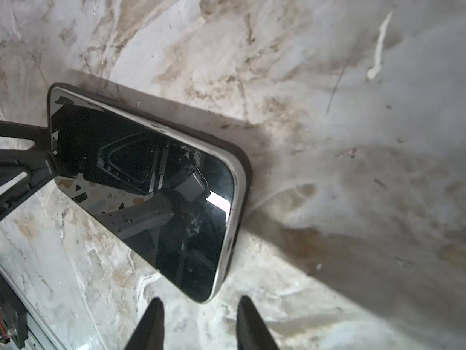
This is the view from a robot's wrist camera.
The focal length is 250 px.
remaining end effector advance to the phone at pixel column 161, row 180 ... 4 centimetres.
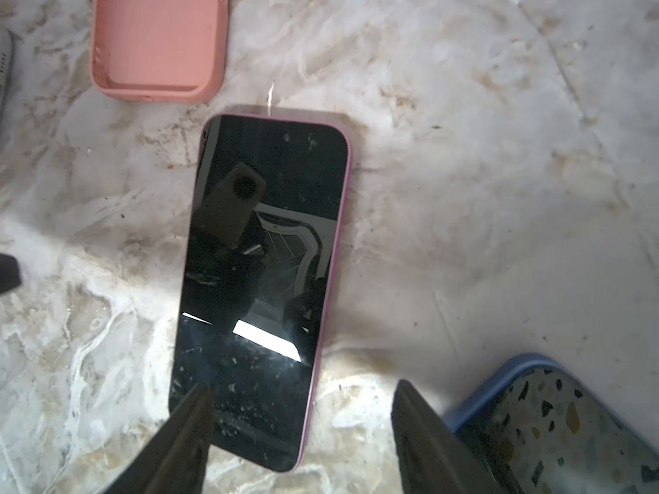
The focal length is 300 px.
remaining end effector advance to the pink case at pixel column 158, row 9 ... 12 centimetres.
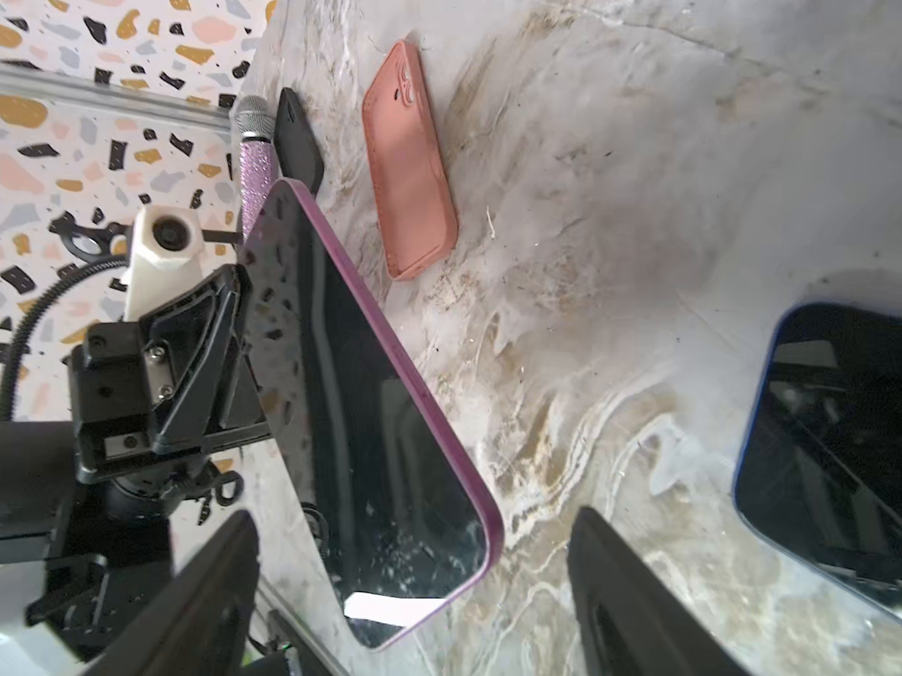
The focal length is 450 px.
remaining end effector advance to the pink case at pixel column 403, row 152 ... 26 centimetres.
